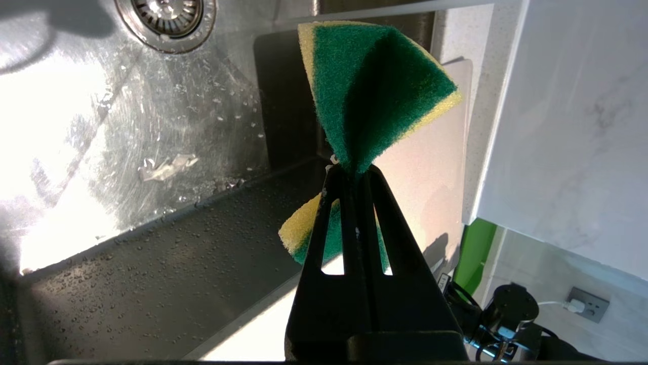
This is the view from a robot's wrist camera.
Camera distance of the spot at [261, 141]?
about 523 millimeters
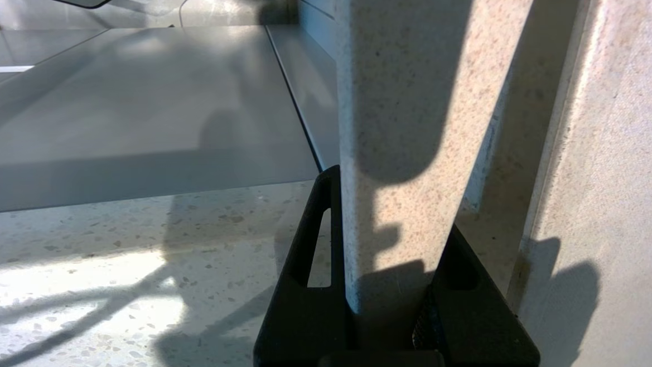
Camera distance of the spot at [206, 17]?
about 781 millimeters
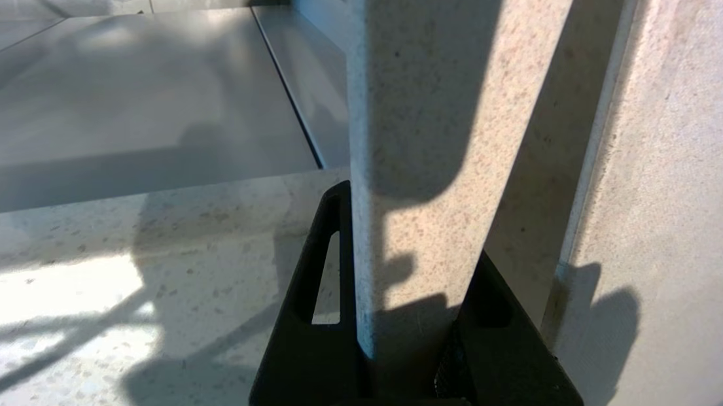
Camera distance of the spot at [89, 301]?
about 126 millimeters
